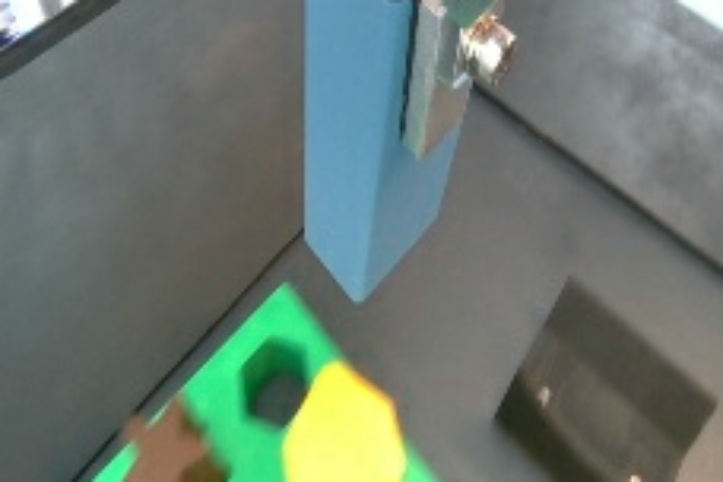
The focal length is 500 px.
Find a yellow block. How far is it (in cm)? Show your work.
Pixel: (344, 451)
Opposite edges: (285, 453), (401, 436)
Apparent span = sqrt((401 - 285)**2 + (453 - 436)**2) = 117 px
Actual span ~ 6.8 cm
Distance from the camera = focal length * actual span / apparent span = 500 * 6.8 / 117 = 29.1 cm
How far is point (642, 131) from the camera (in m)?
0.478
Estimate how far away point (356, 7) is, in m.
0.120
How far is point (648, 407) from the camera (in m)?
0.383
